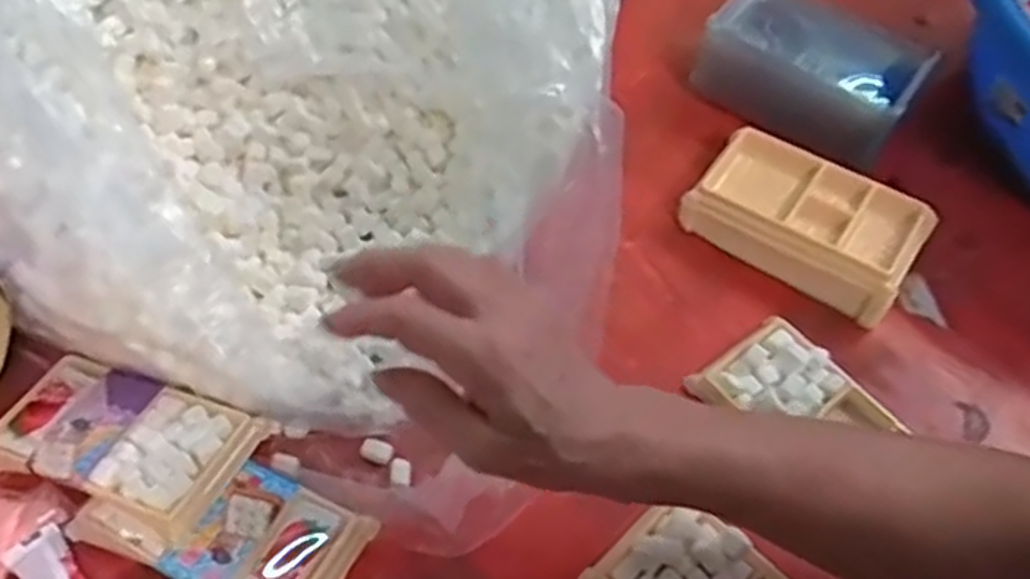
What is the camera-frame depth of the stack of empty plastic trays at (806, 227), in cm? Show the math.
Edges: (711, 165), (907, 272)
Actual size across the view ≈ 14.2 cm
Size in the image = √((907 − 711)² + (272 − 165)²) = 223 px
Focal length ≈ 910 px
Distance from the camera = focal length × actual size ÷ size in the image = 910 × 14.2 ÷ 223 = 57.9 cm
